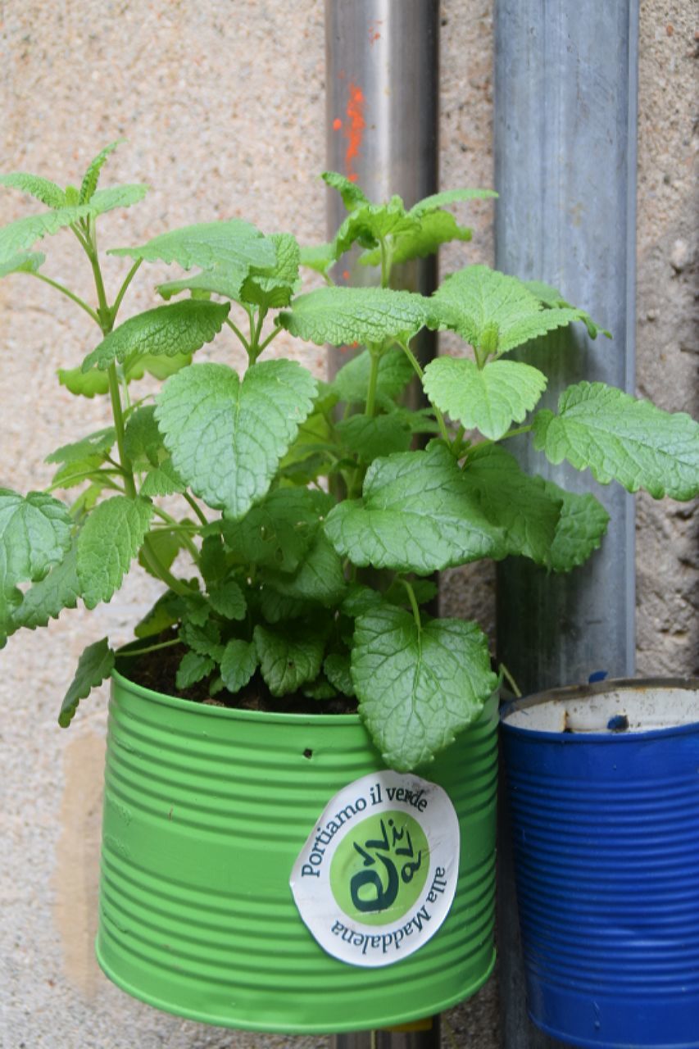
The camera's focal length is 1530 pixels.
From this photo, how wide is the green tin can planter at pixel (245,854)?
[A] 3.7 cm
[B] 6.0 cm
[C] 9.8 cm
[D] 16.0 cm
D
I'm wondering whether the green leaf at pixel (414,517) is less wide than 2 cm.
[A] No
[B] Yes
A
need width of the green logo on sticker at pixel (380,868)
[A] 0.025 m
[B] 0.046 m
B
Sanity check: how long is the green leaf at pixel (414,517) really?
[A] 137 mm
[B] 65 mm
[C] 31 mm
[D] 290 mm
B
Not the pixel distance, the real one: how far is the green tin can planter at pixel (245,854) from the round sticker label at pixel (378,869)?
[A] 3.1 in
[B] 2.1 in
B
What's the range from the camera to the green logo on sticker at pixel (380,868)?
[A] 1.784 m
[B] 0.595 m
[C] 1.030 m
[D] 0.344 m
B
